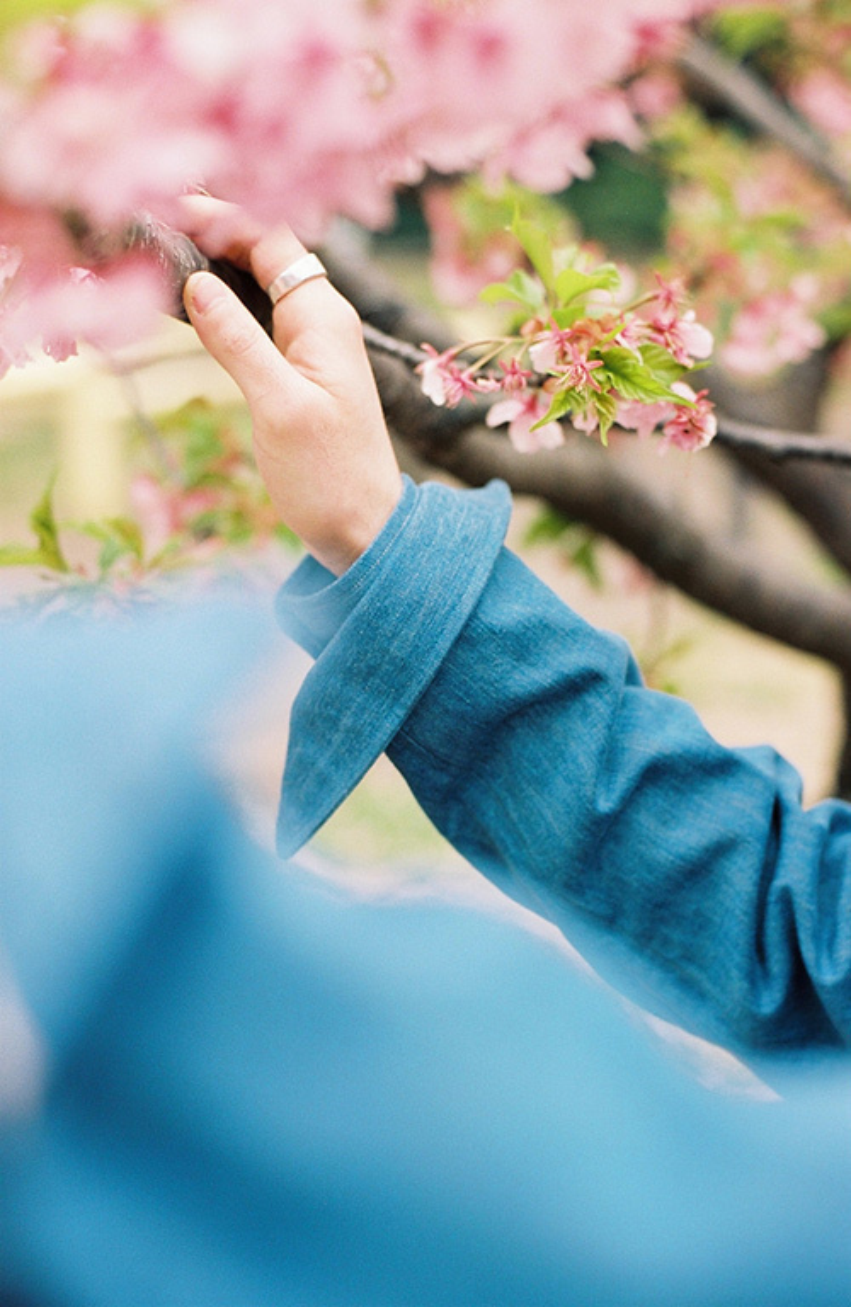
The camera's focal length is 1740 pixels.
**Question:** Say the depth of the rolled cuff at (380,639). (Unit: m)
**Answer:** about 0.611 metres

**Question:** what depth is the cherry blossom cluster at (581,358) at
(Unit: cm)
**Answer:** about 62.1 centimetres

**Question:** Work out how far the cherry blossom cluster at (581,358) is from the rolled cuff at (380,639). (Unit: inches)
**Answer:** about 4.9 inches

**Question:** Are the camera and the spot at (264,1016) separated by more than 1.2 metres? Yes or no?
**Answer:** no

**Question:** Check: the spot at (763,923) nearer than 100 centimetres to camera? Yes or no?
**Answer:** yes

